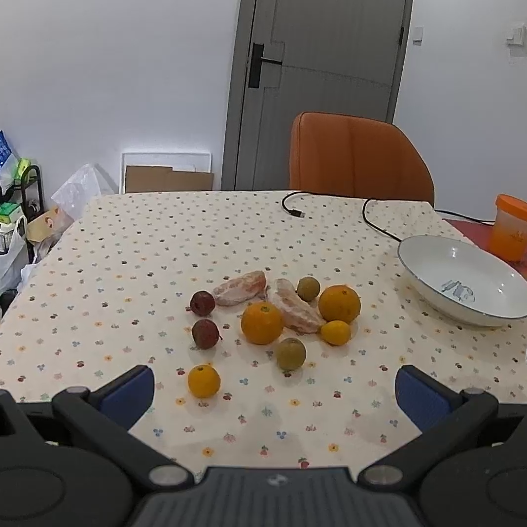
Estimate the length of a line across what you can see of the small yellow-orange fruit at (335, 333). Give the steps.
Physical span ≈ 3.0 cm
Opposite edges: (319, 333), (351, 333)
Apparent span = 351 - 319 = 32 px
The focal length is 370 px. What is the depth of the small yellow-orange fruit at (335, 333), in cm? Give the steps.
Distance from the camera = focal length × physical span / apparent span = 370 × 3.0 / 32 = 34.7 cm
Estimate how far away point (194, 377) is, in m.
0.266
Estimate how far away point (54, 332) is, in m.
0.303
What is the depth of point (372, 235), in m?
0.586
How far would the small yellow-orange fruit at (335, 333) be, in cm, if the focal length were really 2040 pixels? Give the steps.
Distance from the camera = focal length × physical span / apparent span = 2040 × 3.0 / 32 = 191.2 cm
